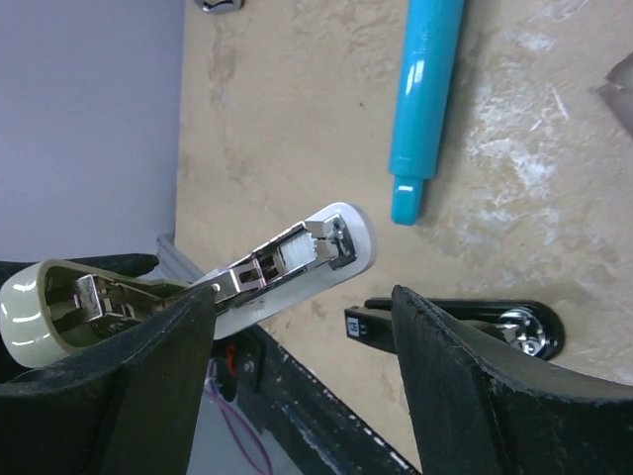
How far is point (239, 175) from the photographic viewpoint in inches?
21.10

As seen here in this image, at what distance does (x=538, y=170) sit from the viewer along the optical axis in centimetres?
24.8

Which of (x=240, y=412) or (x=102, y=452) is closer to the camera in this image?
(x=102, y=452)

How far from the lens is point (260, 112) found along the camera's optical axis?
485 millimetres

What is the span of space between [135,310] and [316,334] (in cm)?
31.0

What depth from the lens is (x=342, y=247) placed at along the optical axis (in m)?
0.164

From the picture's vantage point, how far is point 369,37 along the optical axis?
34.5 centimetres

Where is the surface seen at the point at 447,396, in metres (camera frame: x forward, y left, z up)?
(0.092, -0.028, -0.034)

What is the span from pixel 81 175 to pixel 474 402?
2.369ft

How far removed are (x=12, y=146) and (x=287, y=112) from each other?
435 millimetres

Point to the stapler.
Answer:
[204,282]

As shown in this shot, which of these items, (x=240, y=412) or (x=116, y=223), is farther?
(x=116, y=223)

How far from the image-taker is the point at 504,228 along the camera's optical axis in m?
0.266

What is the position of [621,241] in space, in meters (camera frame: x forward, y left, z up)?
(0.218, -0.153, -0.002)

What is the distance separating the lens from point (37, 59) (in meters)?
0.588

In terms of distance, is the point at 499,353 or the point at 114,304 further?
the point at 114,304

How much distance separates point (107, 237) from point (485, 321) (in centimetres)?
64.9

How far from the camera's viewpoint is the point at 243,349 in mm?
531
